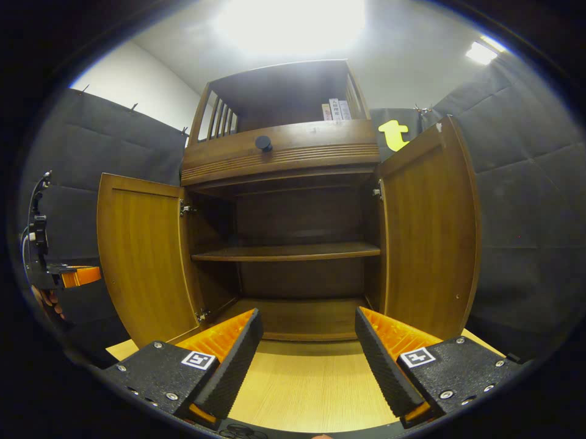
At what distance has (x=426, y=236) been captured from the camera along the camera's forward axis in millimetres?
256

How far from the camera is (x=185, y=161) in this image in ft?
1.589

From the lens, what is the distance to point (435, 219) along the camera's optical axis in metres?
0.230

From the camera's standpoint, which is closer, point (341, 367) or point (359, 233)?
point (341, 367)

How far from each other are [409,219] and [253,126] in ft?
2.935

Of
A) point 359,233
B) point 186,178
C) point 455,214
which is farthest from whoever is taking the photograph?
point 359,233

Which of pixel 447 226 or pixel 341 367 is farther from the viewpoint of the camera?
pixel 341 367

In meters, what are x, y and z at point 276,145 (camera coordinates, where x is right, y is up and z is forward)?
(-0.046, 0.218, 0.474)

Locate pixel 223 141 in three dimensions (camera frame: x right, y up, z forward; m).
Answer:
(-0.198, 0.247, 0.483)

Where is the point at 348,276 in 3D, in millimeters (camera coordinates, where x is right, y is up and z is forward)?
(245, -290, 816)

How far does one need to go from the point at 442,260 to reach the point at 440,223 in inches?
2.39

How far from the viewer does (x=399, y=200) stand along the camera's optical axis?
350 mm

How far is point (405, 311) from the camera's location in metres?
0.314

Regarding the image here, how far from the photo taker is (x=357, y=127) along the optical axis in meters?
0.459

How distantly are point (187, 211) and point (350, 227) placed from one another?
61.6 cm

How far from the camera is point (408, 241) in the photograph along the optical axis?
12.70 inches

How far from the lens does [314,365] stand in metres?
0.438

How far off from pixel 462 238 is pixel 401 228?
183 mm

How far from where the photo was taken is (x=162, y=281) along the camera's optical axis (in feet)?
1.277

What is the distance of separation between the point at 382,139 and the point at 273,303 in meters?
1.356

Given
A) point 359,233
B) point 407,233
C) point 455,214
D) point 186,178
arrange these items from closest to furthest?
point 455,214 < point 407,233 < point 186,178 < point 359,233

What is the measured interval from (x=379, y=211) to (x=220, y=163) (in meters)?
0.439

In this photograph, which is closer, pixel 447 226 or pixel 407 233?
pixel 447 226
